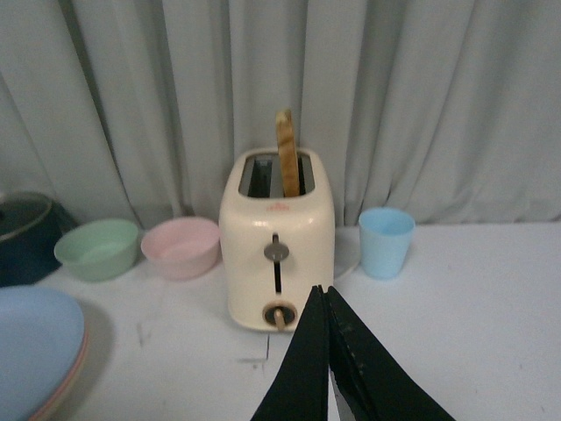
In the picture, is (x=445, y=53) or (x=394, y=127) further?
(x=394, y=127)

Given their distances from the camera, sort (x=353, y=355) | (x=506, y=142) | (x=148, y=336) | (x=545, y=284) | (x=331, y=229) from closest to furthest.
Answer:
(x=353, y=355) < (x=331, y=229) < (x=148, y=336) < (x=545, y=284) < (x=506, y=142)

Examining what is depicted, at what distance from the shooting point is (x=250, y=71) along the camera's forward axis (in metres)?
0.450

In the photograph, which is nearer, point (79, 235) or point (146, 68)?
point (146, 68)

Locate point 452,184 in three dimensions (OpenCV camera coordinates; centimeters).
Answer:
(27.7, -4.9, 56.0)

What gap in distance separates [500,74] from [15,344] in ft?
2.316

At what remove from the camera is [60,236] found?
0.547 m

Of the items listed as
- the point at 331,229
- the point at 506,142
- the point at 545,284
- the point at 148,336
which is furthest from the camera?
the point at 506,142

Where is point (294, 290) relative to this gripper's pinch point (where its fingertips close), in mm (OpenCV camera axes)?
(7, 60, 279)

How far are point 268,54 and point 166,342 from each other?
1.242 ft

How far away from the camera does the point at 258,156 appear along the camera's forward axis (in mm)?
481

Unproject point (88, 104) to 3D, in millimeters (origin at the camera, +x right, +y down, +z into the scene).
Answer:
(-269, -154, 486)

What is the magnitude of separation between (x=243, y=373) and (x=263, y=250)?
0.139 meters

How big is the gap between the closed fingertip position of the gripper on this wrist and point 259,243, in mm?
255

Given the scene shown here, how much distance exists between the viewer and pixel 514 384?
1.181 feet

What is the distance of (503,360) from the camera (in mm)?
384

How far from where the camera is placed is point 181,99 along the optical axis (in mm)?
471

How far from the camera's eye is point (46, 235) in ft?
1.674

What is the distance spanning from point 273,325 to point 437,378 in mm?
184

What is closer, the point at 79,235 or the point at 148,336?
the point at 148,336

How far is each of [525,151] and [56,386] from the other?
2.195ft

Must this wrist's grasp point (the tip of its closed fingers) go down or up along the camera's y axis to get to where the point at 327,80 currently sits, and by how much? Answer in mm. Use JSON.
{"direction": "up", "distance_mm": 198}

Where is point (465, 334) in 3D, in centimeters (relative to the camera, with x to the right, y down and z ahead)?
(22.1, 14.4, 41.5)

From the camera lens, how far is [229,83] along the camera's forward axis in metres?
0.473

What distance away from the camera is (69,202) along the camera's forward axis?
0.570 metres

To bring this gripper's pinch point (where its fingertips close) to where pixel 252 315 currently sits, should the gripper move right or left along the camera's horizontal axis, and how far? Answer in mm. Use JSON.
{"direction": "left", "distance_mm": 40}

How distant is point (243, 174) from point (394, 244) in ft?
0.708
